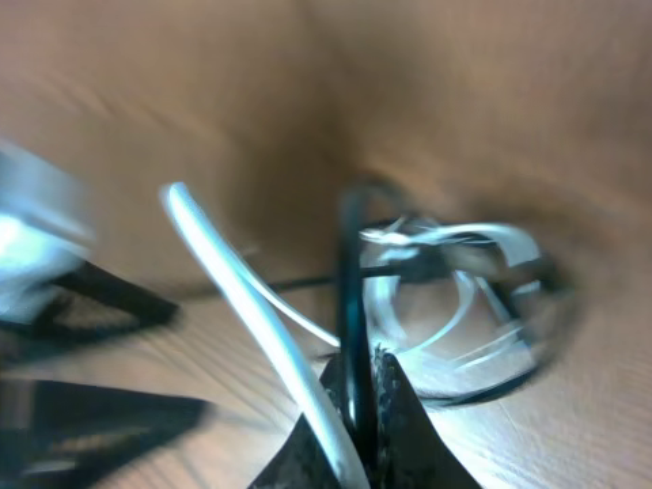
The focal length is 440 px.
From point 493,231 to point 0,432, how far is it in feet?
0.778

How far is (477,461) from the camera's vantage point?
0.239 metres

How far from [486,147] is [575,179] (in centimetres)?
5.3

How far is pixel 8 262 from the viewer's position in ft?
0.467

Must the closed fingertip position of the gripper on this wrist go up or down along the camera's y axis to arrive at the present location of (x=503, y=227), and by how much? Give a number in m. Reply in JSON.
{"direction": "up", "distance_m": 0.044}

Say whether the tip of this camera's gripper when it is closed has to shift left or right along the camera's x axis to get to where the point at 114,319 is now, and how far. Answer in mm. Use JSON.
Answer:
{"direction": "left", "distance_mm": 116}

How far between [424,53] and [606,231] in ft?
0.519

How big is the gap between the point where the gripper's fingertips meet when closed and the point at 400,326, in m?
0.180

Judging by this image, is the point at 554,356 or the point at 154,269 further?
the point at 154,269

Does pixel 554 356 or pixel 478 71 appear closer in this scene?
pixel 554 356

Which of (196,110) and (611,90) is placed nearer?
(611,90)

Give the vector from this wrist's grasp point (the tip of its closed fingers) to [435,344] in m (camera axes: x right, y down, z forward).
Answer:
(0.059, 0.025, 0.163)

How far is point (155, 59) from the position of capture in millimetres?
409

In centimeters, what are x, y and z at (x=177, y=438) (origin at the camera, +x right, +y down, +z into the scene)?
(-6.4, 8.4, 19.4)

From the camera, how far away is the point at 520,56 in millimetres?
256

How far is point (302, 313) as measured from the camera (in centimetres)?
30.3

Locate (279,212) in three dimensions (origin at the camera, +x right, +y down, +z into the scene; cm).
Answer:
(-3.3, -2.3, 32.3)

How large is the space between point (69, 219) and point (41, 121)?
12.7cm

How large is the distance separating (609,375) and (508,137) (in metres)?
0.141

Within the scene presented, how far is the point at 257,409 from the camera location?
31.0 centimetres

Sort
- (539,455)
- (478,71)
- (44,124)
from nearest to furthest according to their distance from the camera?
(539,455)
(478,71)
(44,124)

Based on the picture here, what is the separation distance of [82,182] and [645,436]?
18.82 inches

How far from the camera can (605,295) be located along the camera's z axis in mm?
221

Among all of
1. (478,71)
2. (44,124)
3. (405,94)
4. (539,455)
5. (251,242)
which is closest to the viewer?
(539,455)

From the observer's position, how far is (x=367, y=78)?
0.303 meters

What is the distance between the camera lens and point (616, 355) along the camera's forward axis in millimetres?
215

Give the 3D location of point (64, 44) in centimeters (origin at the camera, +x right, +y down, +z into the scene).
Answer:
(-27.6, -21.2, 48.0)
